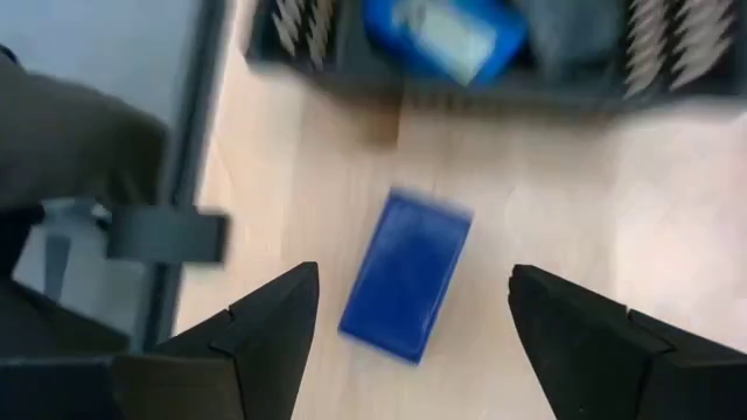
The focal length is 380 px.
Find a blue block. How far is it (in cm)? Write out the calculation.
Location: (406, 291)
Endpoints: (377, 347), (434, 199)
Size in pixels = sqrt((434 - 377)**2 + (347 - 199)**2) = 159 px
True size ~ 5.9 cm
Depth = focal length * true size / size in pixels = 380 * 5.9 / 159 = 14.1 cm
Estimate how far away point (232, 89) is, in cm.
18.1
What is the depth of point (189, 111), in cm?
18.2
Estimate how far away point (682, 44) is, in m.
0.127
